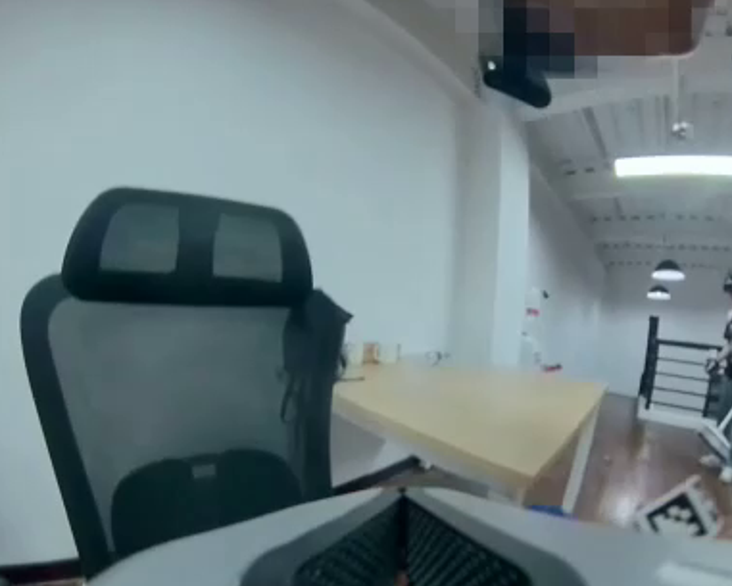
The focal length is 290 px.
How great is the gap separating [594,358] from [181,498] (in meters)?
5.343

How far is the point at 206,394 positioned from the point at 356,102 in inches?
51.31

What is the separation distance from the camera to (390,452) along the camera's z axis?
1308mm

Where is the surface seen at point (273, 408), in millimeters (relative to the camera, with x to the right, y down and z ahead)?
(-140, 168, 399)

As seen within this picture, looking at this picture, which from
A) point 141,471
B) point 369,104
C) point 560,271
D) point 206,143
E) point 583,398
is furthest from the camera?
point 560,271

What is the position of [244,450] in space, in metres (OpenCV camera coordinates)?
(-0.178, 0.220, 0.360)

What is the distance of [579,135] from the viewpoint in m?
2.069

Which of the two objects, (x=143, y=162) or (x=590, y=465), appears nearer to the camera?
(x=143, y=162)

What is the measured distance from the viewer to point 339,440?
112.8cm

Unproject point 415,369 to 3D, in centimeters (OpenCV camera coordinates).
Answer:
(18.5, 28.2, 103.2)

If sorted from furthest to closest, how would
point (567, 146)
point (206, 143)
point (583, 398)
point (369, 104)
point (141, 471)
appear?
point (567, 146)
point (369, 104)
point (206, 143)
point (583, 398)
point (141, 471)

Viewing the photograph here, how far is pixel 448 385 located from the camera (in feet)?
2.674

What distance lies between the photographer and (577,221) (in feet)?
10.916

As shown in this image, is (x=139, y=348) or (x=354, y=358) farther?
(x=354, y=358)

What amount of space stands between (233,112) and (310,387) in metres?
0.972

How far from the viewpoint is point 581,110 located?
1.789 meters

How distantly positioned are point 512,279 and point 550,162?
5.896ft

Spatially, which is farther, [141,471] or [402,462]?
[402,462]

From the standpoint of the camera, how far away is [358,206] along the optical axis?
3.997ft

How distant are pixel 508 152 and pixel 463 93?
44.8 centimetres

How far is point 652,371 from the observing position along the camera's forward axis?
7.508ft

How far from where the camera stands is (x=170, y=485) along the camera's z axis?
0.970 ft

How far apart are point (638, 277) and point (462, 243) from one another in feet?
13.474
